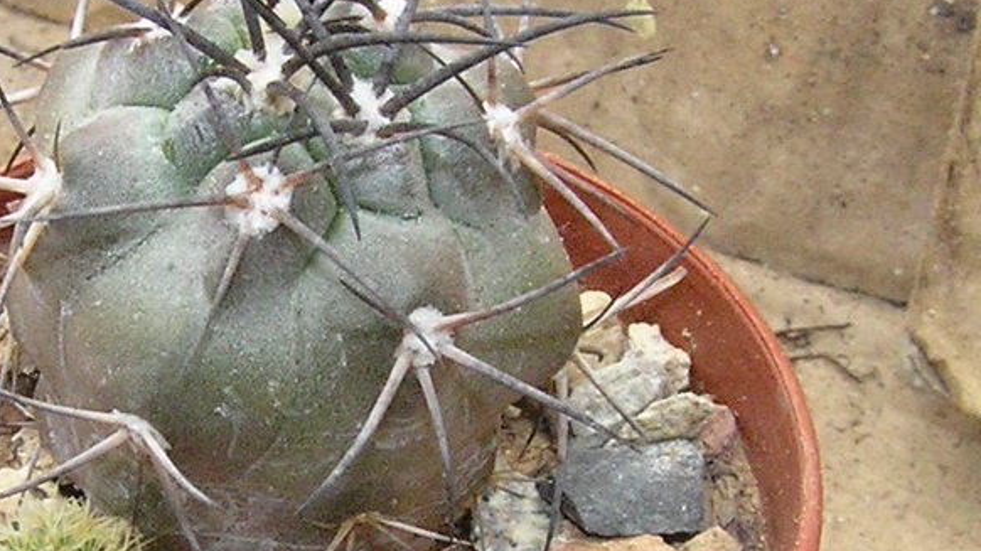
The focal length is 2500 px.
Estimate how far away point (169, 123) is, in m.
0.213
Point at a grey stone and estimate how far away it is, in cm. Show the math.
Position in the image: (636, 487)
Endpoints: (562, 487), (703, 489)
Apparent size = √((703 − 562)² + (489 − 487)²) = 141 px
True size ≈ 1.4 cm
Distance from the camera = focal length × true size / apparent size = 2500 × 1.4 / 141 = 24.8 cm
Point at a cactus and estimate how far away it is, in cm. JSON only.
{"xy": [290, 250], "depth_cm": 20.7}
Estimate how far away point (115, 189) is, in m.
0.212
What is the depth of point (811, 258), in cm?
32.5
